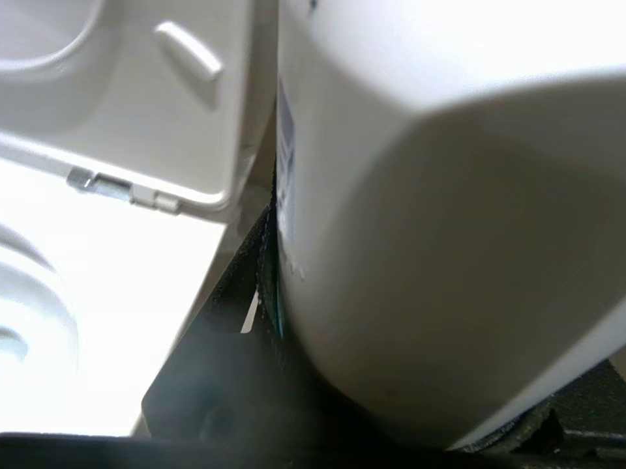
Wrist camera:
Q: Checking: how far is the spot at <135, 213> from my camera right now? Reply in plain English.
A: The camera depth at the spot at <135, 213> is 0.410 meters.
Q: Checking: how far is the spot at <60, 114> from my camera right now? Reply in plain English.
A: The camera depth at the spot at <60, 114> is 0.330 meters.
Q: Checking: how far is the spot at <100, 30> from my camera right now? Reply in plain English.
A: The camera depth at the spot at <100, 30> is 0.268 meters.
Q: Checking: how far is the spot at <21, 130> from my camera right now? Reply in plain English.
A: The camera depth at the spot at <21, 130> is 0.350 meters.
Q: Checking: how far is the spot at <132, 27> from my camera right now? Reply in plain English.
A: The camera depth at the spot at <132, 27> is 0.263 meters.
